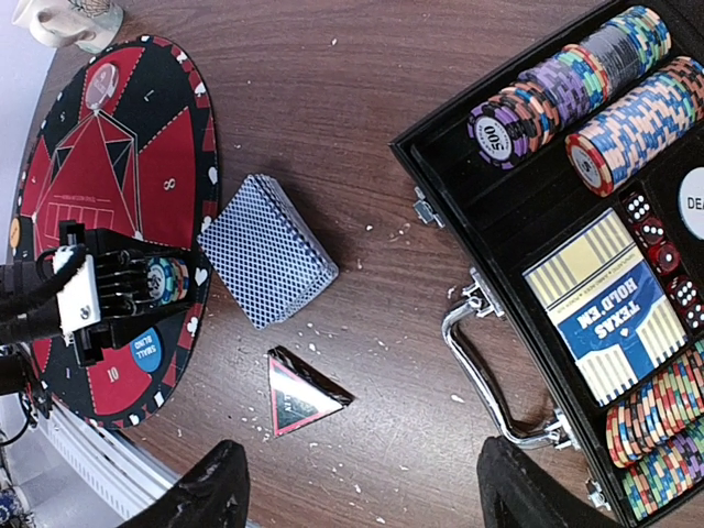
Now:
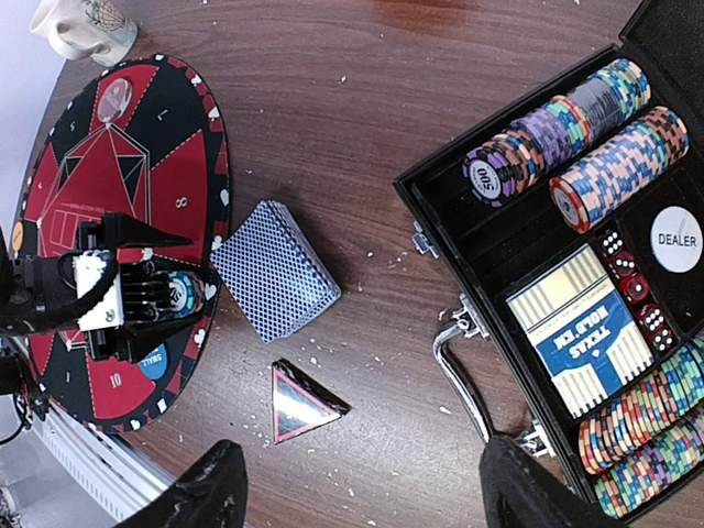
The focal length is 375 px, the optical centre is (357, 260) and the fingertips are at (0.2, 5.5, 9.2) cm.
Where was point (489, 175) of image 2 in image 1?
[498, 133]
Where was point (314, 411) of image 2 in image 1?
[314, 402]
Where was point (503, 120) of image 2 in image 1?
[510, 72]
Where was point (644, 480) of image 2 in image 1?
[676, 473]
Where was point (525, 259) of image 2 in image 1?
[542, 226]
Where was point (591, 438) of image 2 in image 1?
[620, 428]
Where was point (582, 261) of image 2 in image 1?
[606, 227]
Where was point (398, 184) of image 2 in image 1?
[396, 146]
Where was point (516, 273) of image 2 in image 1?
[533, 243]
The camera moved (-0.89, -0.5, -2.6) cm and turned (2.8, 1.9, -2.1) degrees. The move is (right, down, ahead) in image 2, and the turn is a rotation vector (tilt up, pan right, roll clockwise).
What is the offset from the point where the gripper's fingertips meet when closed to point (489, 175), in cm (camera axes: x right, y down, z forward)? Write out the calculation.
Match in image 1: (498, 133)
Lens distortion: too large to triangulate
Depth ≈ 21.8 cm
Right of the camera ≈ 8.2 cm
Down from the camera ≈ -5.3 cm
From the fingertips = (right, down, depth) - fingertips = (8.2, -5.3, 21.8) - (0.2, 5.5, 9.2) = (8.0, -10.8, 12.6) cm
Would closing now pinch that exact spot? no
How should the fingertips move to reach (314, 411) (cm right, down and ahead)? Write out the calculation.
Match in image 1: (314, 402)
Lens distortion: small
Corrected for the turn = (314, 402) rotated by (-2.8, -1.9, 2.1) degrees = (295, 422)
Disparity in x = 295 - 314 = -19 px
Pixels from centre = 295 - 357 = -62 px
Depth = (focal length × move right - pixels from centre × move ahead) / disparity = (375 × (-0.89) - (-62) × (-2.6)) / (-19) = (-333.75 - 161.2) / (-19) = -494.95 / (-19) = 26.1 cm
Right of the camera ≈ -3.2 cm
Down from the camera ≈ 11.2 cm
From the fingertips = (right, down, depth) - fingertips = (-3.2, 11.2, 26.1) - (0.2, 5.5, 9.2) = (-3.4, 5.7, 16.9) cm
Would closing now pinch that exact spot? no
